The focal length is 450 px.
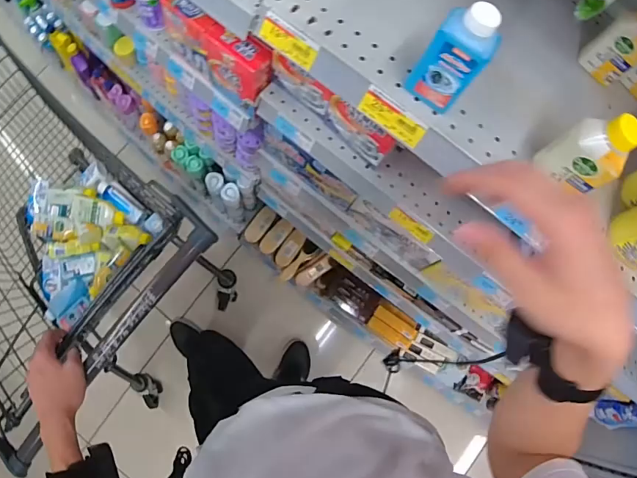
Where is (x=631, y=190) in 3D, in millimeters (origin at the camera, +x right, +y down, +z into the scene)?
(391, -52, 467)

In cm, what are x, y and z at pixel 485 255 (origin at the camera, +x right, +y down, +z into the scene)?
(10.4, 1.2, 27.1)

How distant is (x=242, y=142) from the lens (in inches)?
40.63

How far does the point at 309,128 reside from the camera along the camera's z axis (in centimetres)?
72.0

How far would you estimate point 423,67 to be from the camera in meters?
0.421

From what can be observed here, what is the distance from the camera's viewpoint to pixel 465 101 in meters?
0.478

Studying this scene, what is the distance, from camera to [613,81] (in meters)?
0.512

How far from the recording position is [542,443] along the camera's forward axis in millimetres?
351

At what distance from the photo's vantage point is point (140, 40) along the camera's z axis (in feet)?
2.777

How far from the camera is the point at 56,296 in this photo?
102.9 cm

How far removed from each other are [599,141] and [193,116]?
3.161 ft

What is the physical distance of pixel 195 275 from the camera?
1.507 metres

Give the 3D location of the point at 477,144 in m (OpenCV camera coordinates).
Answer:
(0.175, -0.103, 0.468)
